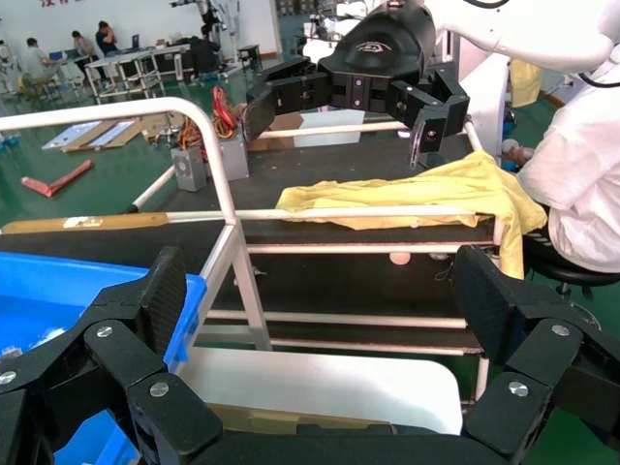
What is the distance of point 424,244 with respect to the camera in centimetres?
108.8

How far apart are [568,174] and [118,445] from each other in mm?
1180

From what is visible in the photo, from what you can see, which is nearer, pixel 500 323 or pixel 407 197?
pixel 500 323

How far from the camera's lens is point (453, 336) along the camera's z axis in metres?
1.259

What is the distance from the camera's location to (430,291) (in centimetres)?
148.8

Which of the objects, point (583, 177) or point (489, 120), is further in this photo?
point (489, 120)

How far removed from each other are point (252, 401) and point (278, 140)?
125.5 centimetres

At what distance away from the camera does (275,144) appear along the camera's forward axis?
1.785m

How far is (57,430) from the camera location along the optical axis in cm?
9.6

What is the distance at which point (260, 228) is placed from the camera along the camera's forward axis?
1.224m

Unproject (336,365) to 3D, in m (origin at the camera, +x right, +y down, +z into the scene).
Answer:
(0.048, 0.246, 0.776)

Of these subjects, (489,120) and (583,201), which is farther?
(489,120)

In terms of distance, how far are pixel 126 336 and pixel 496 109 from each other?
77.61 inches

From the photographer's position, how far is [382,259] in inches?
66.02

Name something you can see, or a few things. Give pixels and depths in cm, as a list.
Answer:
- seated person [617, 184]: 107.0 cm

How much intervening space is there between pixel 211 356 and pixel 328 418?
27.3 centimetres

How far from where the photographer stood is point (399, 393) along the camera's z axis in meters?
0.718

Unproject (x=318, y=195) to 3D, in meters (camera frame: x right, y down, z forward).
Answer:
(0.022, -0.110, 1.256)
